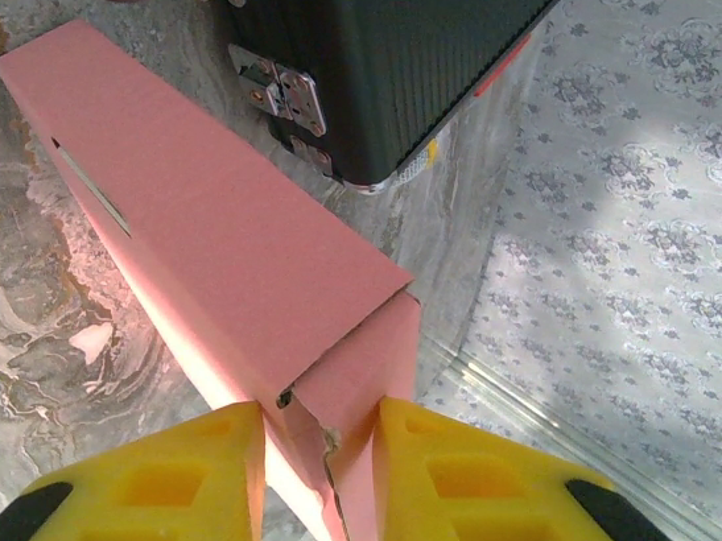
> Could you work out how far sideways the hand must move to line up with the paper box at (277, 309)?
left: 0.6 cm
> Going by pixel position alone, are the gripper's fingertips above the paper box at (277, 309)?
no
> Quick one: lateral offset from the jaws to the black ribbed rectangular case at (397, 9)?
right: 2.5 cm
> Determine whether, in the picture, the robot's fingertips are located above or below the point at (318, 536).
above
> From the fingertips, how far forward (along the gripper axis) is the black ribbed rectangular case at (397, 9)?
9.8 cm
